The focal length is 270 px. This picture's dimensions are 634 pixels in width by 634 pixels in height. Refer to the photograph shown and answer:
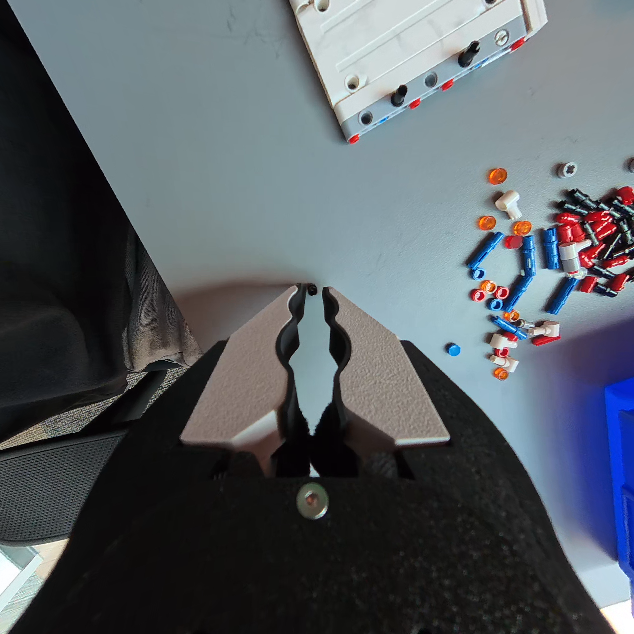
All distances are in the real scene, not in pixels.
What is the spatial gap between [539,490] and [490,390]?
103 mm

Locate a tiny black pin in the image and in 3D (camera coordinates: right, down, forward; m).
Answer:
(311, 290), at (-0.003, -0.016, 0.159)

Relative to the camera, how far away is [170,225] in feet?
0.478

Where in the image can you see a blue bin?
(621,446)

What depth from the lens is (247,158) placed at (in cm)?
13.9

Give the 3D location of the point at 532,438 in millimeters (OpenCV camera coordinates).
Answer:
(157, 88, 194)

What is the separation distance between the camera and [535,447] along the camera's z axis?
0.196m

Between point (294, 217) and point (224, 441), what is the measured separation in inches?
4.74

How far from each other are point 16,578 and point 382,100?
188.2 centimetres

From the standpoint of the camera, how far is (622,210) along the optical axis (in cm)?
15.0

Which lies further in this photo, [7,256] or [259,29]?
[7,256]

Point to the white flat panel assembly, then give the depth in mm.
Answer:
[411, 51], 121 mm

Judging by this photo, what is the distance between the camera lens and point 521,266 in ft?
0.528

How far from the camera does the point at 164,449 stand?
0.062m

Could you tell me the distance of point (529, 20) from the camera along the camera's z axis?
0.116 meters

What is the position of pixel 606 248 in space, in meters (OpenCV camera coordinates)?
(0.170, -0.040, 0.156)

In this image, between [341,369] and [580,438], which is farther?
[580,438]

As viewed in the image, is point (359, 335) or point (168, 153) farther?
point (168, 153)

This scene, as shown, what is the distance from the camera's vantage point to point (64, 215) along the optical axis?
0.207 metres
